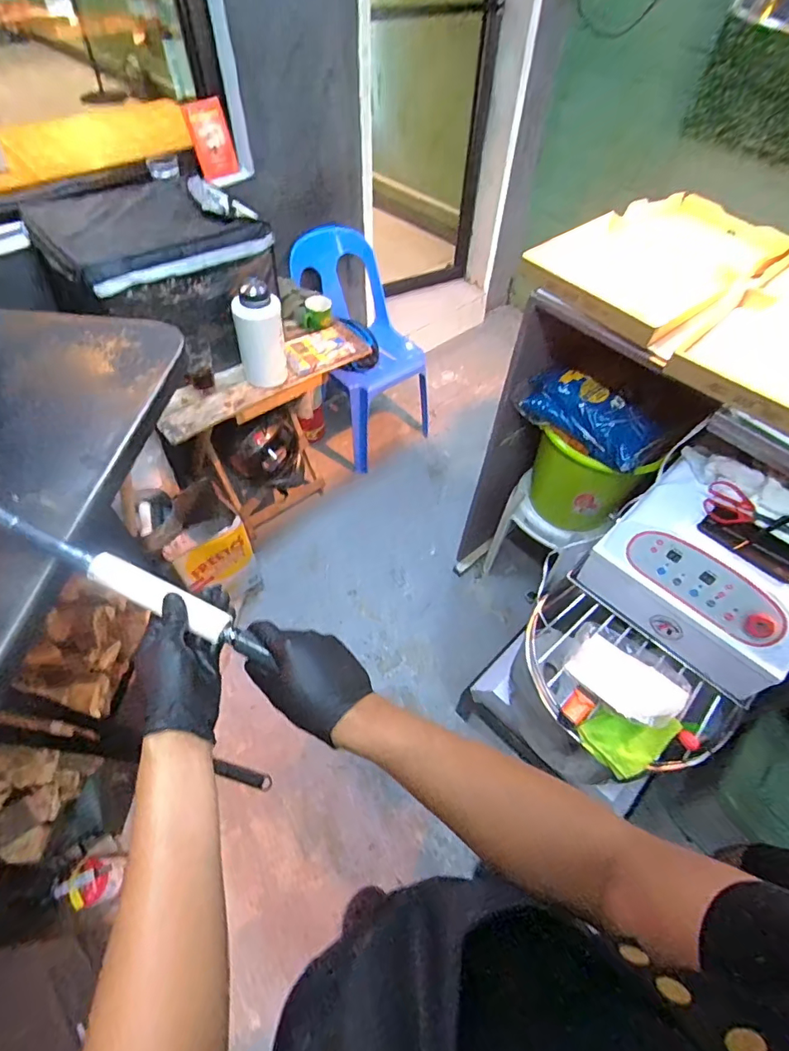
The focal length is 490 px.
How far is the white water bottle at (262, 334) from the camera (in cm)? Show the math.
Edges: (253, 280), (265, 389)
Real span ≈ 29.5 cm
Span in pixels = √((265 − 253)² + (389 − 280)²) = 110 px
Distance = focal length × real span ÷ span in pixels = 490 × 29.5 ÷ 110 = 131.4 cm
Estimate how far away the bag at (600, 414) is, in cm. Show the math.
Edges: (529, 381), (659, 457)
Real span ≈ 35.4 cm
Span in pixels = √((659 − 529)² + (457 − 381)²) = 151 px
Distance = focal length × real span ÷ span in pixels = 490 × 35.4 ÷ 151 = 114.9 cm
